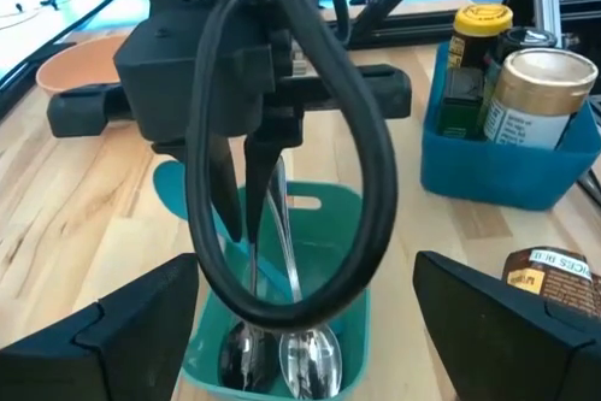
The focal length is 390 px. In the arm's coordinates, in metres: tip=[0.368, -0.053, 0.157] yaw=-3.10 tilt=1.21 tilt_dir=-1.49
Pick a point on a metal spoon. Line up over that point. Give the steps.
Metal spoon: at (311, 353)
Going straight down, the gripper lands: below the image
Gap right in the image: about -0.005 m
Gap up in the image: about 0.046 m
Image right, in the arm's axes = (cos(yaw), sin(yaw)) = (cos(-3.10), sin(-3.10)) = (-0.999, -0.042)
Image up, in the arm's axes = (-sin(yaw), cos(yaw)) = (0.042, -0.999)
Move = gap right * image right + gap up * image up = -0.005 * (-0.999, -0.042) + 0.046 * (0.042, -0.999) = (0.007, -0.046) m
New position = tip + move = (0.368, -0.053) + (0.007, -0.046) = (0.375, -0.099) m
Length of the move = sqrt(0.007^2 + (-0.046)^2) = 0.047 m
Lined up before moving (within 0.02 m)? 0.047 >= 0.02, so no
